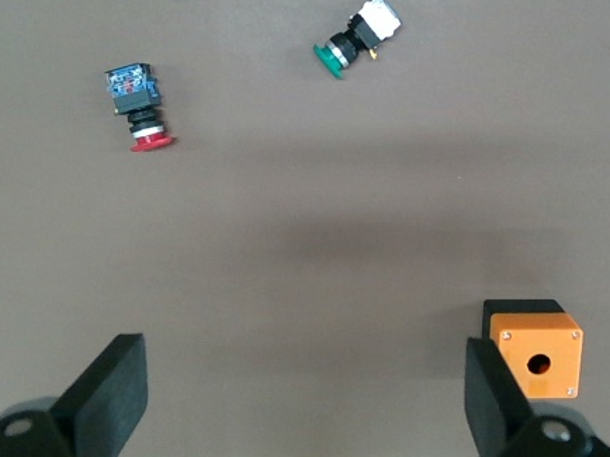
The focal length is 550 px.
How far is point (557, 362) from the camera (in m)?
0.51
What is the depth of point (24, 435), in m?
0.10
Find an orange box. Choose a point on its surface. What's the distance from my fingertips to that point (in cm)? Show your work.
Where the fingertips would meet: at (310, 349), depth ≈ 16.4 cm
Orange box: at (541, 345), depth ≈ 50.4 cm
Forward = object depth - fingertip depth = 50.4 - 16.4 = 34.0 cm
Right of the fingertips ≈ 19.3 cm
Down from the fingertips ≈ 12.1 cm
Total distance = √(forward² + right² + down²) = √(34.0² + 19.3² + 12.1²) = 40.9 cm
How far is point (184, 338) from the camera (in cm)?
57.0
